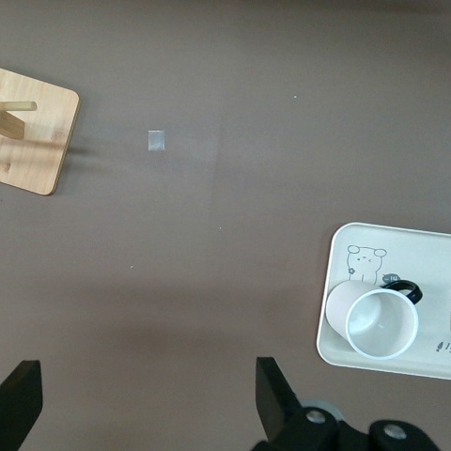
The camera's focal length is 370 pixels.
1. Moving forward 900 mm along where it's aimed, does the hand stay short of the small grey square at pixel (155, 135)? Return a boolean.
False
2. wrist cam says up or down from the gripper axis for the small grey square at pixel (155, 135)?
Up.
